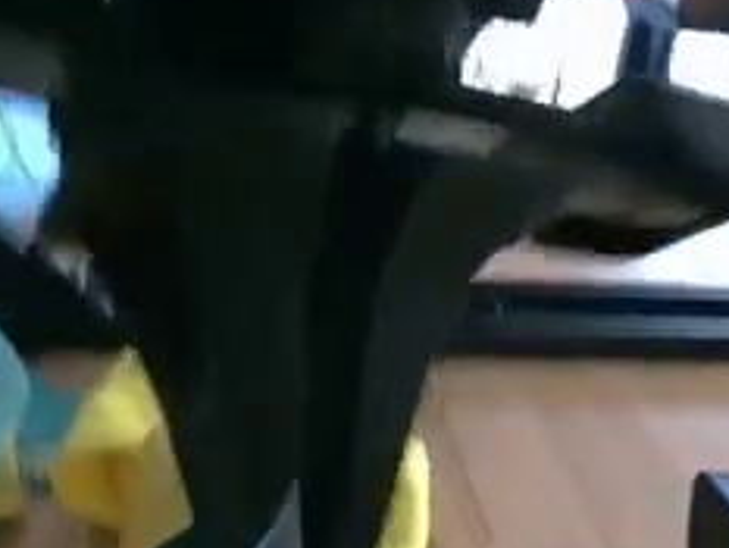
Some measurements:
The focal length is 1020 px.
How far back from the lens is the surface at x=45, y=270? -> Approximately 0.553 m.
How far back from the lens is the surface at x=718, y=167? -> Approximately 0.172 m.
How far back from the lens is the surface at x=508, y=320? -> Approximately 0.642 m.
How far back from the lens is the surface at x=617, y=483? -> Approximately 0.523 m.
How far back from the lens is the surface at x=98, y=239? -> Approximately 0.164 m.
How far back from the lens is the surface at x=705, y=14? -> Approximately 2.278 m.
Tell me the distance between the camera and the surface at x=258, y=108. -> Estimated at 0.141 m.
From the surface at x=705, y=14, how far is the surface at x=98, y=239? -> Best guess: 2.336 m.
